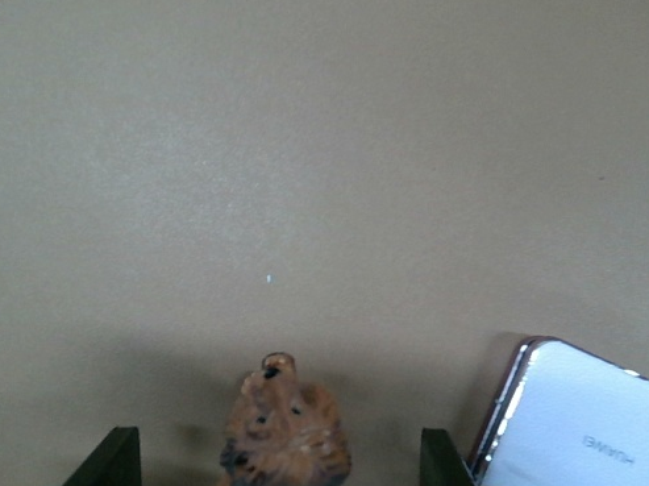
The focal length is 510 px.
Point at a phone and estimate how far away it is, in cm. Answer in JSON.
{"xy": [599, 449], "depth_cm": 18.3}
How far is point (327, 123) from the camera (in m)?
0.19
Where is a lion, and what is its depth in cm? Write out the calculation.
Location: (278, 462)
Endpoints: (221, 451), (345, 479)
Span in the image = sqrt((345 - 221)**2 + (479 - 451)**2) = 127 px
Actual span ~ 3.1 cm
Depth = focal length * actual span / span in the image = 510 * 3.1 / 127 = 12.4 cm
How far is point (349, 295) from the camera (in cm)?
19.0
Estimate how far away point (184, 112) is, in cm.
18.9
